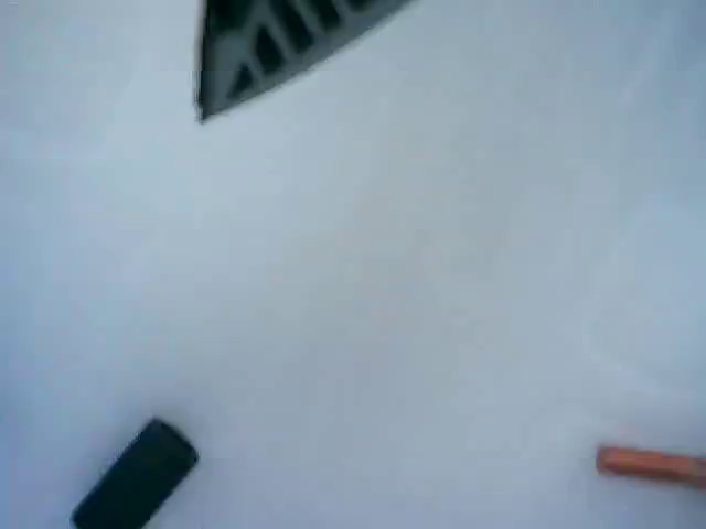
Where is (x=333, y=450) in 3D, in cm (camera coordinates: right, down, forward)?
(-1.8, 10.6, 28.5)

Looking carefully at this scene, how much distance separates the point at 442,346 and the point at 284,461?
11.3 centimetres

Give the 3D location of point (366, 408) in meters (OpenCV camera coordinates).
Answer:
(0.001, 0.084, 0.290)

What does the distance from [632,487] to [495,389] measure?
8.9 centimetres

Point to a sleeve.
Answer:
(138, 473)

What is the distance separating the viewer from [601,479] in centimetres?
27.7

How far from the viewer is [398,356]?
297 millimetres

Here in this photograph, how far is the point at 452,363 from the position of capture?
29.5 centimetres

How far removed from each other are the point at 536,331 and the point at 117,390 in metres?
0.252

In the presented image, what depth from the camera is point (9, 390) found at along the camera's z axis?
298 millimetres

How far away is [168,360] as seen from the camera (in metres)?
0.299

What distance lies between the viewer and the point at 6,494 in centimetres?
28.5

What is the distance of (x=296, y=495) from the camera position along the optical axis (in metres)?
0.280

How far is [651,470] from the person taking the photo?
272 millimetres

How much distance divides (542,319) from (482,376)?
0.051 m
